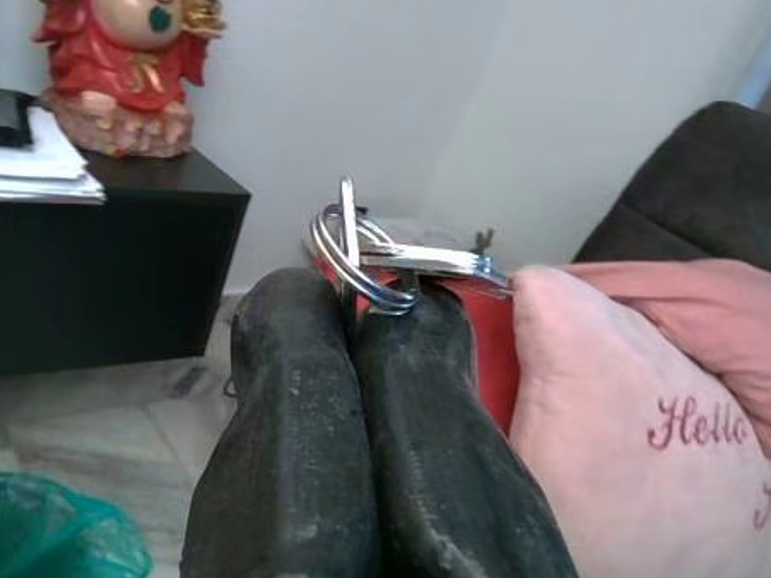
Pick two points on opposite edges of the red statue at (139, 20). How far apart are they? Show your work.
Physical size ≈ 29.5 cm
Opposite edges: (41, 20), (221, 20)
Apparent size = 221 − 41 = 180 px
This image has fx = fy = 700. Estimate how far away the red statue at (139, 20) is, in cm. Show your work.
Depth = focal length × physical size / apparent size = 700 × 29.5 / 180 = 114.7 cm
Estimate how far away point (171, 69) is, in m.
1.251
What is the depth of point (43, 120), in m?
1.107
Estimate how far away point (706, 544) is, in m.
0.705
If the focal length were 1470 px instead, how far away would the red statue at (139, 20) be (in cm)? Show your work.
Depth = focal length × physical size / apparent size = 1470 × 29.5 / 180 = 240.9 cm
